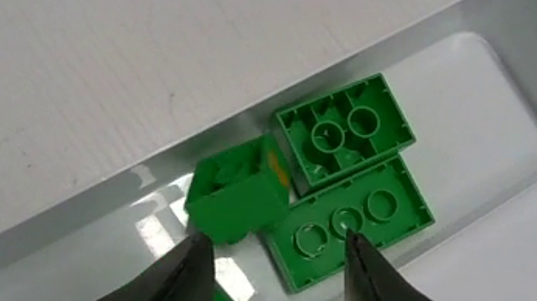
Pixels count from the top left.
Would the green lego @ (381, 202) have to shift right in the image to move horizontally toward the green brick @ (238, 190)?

no

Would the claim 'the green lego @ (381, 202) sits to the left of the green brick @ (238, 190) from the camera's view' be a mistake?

yes

